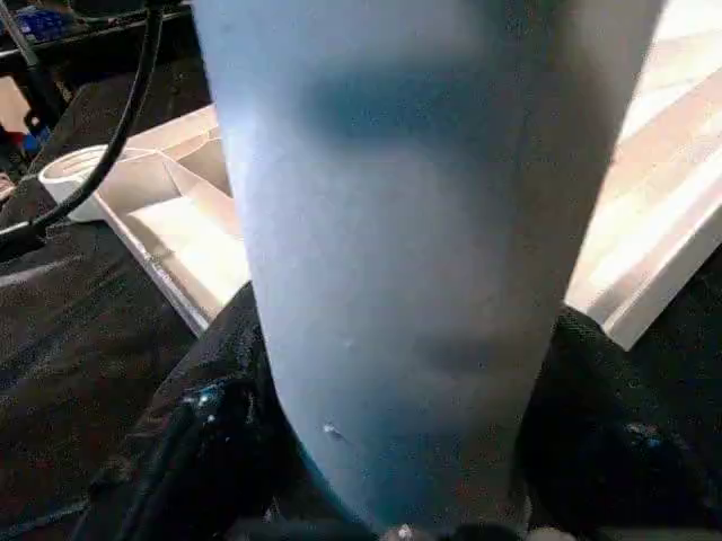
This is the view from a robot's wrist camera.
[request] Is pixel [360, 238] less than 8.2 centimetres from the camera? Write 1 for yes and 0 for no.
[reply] 1
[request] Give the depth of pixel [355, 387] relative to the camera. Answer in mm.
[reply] The depth is 62 millimetres.
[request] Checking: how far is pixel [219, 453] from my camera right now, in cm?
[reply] 6.1 centimetres or so.
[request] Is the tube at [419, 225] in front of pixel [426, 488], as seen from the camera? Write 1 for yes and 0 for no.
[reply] 1
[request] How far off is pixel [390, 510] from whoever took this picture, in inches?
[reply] Close to 2.9 inches.
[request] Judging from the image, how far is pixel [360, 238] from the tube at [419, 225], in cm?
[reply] Approximately 0.7 centimetres.
